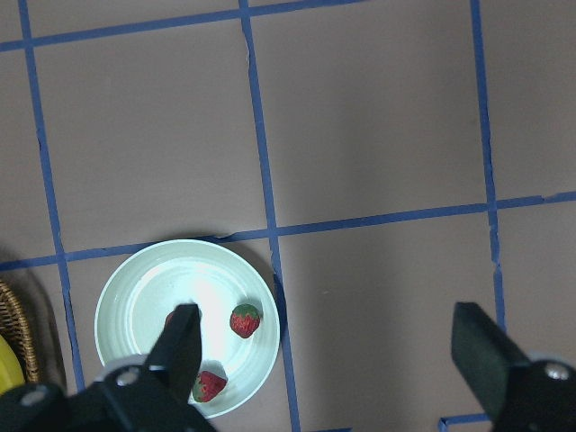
how far sideways is the strawberry at (245, 319) from the tool tip
I need it in centimetres.
Close to 6.9 cm left.
how far sideways is the plate at (171, 274) from the tool tip
I need it in centimetres.
Close to 15.3 cm left.
Would the plate at (171, 274) remain out ahead of the end effector after it moves 50 cm forward?
No
Question for the scene: gripper goes 20 cm ahead in its facing direction — is the strawberry at (245, 319) still beyond it?
Yes
